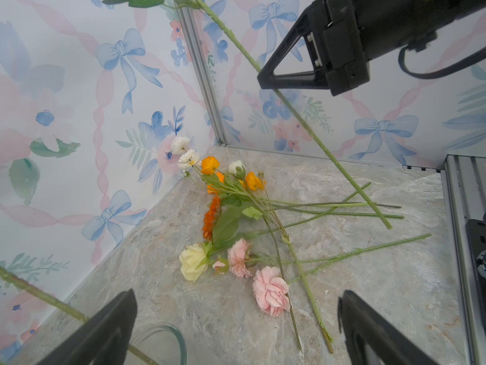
Q: How far must the end effector move forward until its tips are level with the pink bloom seen at column 269, row 286?
Options: 18.9 centimeters | 27.3 centimeters | 39.4 centimeters
A: 18.9 centimeters
Q: Determine if the end effector, advanced 17 centimeters along its pointing direction, would still be short of the thick green stem seen at column 343, row 256.
Options: No | Yes
A: Yes
Q: Is the thick green stem seen at column 343, row 256 sitting left or right of the fingertips?
Options: right | left
A: right
Q: The pink bloom seen at column 269, row 286 on the left side of the tool?
Options: Yes | No
A: No
